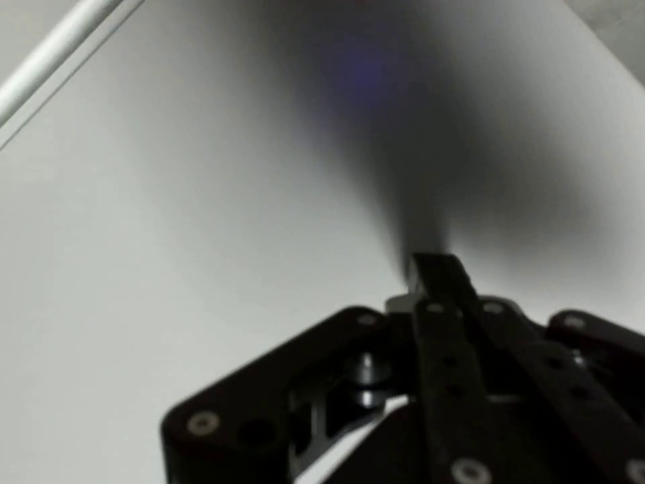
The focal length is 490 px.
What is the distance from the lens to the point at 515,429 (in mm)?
87

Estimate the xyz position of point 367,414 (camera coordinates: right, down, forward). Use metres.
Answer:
(0.011, 0.043, 0.121)

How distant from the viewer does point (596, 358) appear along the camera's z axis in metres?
0.109

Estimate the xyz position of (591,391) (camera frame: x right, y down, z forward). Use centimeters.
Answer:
(4.8, 2.7, 8.7)

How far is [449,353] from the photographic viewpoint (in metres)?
0.099

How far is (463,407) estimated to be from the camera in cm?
8.3

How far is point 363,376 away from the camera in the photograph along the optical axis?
0.120m

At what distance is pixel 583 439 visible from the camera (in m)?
0.075

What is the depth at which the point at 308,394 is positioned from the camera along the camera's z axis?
0.326 feet

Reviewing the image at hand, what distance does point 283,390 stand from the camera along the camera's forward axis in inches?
3.69

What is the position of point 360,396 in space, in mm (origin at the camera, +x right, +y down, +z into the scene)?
(10, 39, 123)

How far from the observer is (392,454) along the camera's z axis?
0.081m

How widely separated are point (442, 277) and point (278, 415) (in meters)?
0.075

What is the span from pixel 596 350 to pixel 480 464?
5.8 cm
